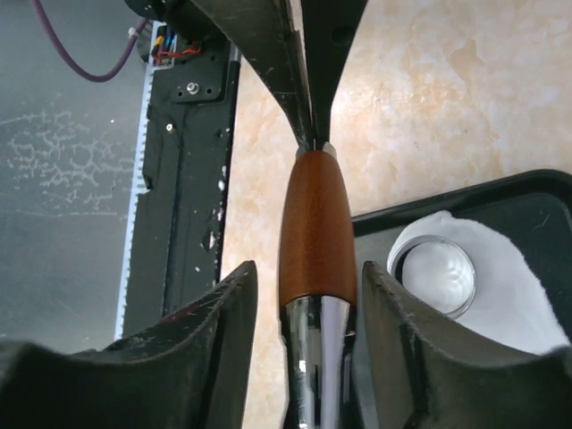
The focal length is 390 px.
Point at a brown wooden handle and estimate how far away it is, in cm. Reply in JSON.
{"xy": [316, 245], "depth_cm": 12.5}
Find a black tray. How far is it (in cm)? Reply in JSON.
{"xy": [537, 206], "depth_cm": 32.5}
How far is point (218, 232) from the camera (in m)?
0.42
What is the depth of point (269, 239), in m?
0.40
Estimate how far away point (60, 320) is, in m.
0.47
